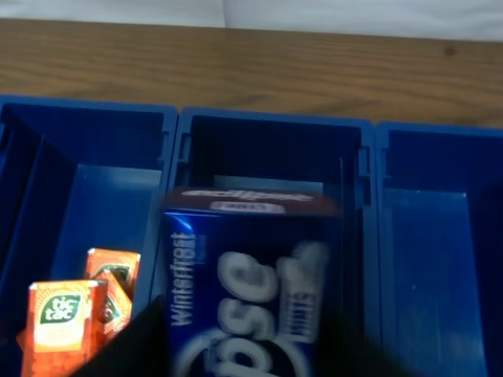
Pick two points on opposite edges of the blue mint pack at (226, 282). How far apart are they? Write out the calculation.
Actual size: about 2.8 cm
Endpoints: (168, 282), (324, 282)
Size in pixels = 324 - 168 = 156 px
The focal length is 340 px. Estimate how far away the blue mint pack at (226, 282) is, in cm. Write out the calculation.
Distance = focal length * actual size / size in pixels = 340 * 2.8 / 156 = 6.1 cm
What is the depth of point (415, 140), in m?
0.184
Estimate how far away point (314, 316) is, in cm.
6.1
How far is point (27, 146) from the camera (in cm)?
19.8
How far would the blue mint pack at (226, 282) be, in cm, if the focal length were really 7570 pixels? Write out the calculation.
Distance = focal length * actual size / size in pixels = 7570 * 2.8 / 156 = 135.9 cm
